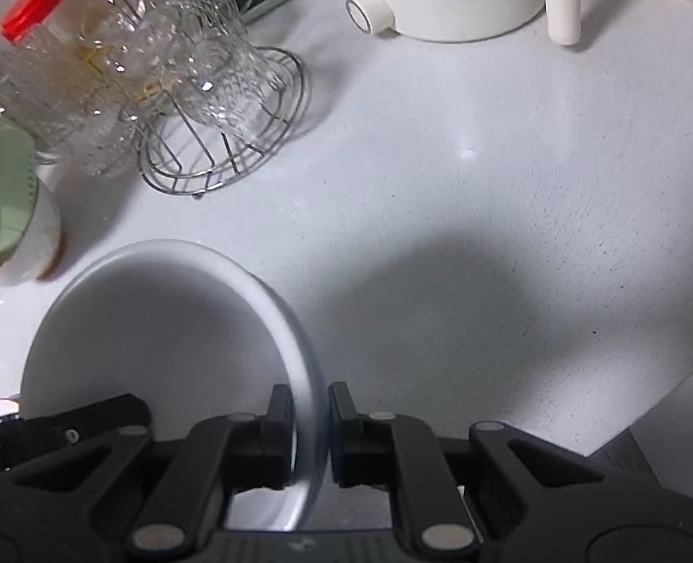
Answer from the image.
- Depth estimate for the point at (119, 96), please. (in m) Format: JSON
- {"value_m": 0.387}
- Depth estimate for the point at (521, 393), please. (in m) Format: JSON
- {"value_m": 0.244}
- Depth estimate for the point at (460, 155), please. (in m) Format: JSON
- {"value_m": 0.312}
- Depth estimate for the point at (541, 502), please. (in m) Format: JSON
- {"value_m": 0.064}
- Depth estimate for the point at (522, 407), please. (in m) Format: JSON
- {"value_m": 0.241}
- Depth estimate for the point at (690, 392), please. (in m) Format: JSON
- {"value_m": 0.227}
